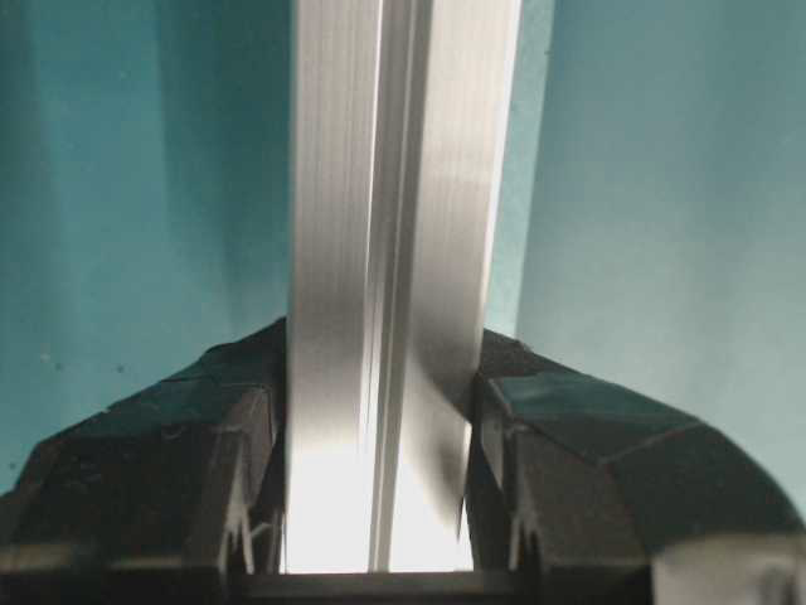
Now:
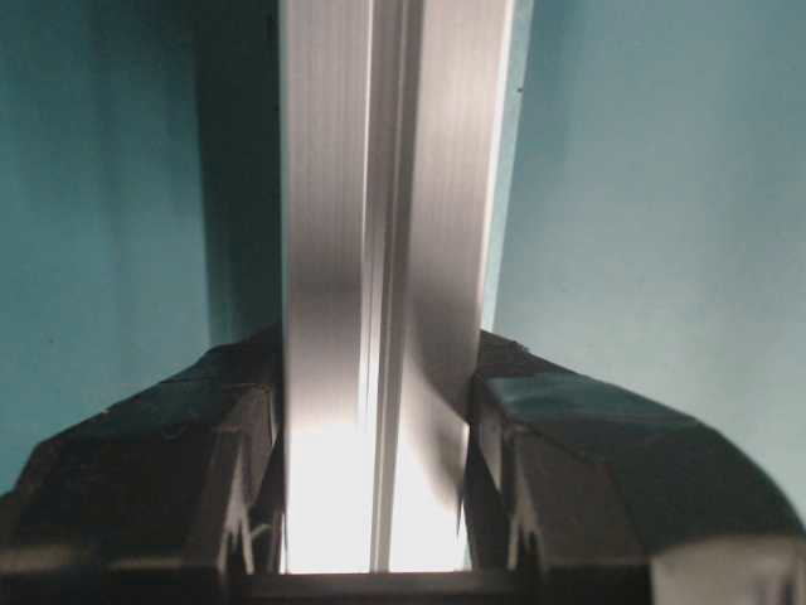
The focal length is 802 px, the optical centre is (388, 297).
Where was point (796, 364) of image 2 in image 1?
[777, 272]
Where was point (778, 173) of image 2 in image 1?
[761, 115]
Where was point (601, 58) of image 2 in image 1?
[625, 24]
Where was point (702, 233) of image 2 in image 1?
[701, 163]
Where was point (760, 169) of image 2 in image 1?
[746, 112]
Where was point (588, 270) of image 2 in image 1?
[613, 191]
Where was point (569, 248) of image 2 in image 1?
[598, 174]
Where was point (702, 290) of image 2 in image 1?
[702, 209]
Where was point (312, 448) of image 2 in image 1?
moved
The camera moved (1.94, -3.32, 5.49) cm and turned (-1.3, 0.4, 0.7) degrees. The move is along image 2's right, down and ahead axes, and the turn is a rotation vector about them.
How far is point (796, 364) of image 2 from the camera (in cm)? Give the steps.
Same point in image 1: (777, 272)
Lens distortion: small
Corrected for the turn = (777, 272) rotated by (1.3, -0.4, -0.7) degrees = (770, 249)
Parallax in y = 249 - 364 = -115 px
Pixels from centre = 249 - 297 = -48 px
Depth = (focal length * move down - pixels from centre * move ahead) / parallax = (802 * (-3.32) - (-48) * 5.49) / (-115) = (-2662.64 - (-263.52)) / (-115) = -2399.12 / (-115) = 20.9 cm
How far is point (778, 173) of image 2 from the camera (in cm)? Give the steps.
Same point in image 1: (761, 115)
Lens distortion: small
Corrected for the turn = (761, 115) rotated by (1.3, -0.4, -0.7) degrees = (754, 92)
Parallax in y = 92 - 173 = -81 px
Pixels from centre = 92 - 297 = -205 px
Depth = (focal length * move down - pixels from centre * move ahead) / parallax = (802 * (-3.32) - (-205) * 5.49) / (-81) = (-2662.64 - (-1125.45)) / (-81) = -1537.19 / (-81) = 19.0 cm
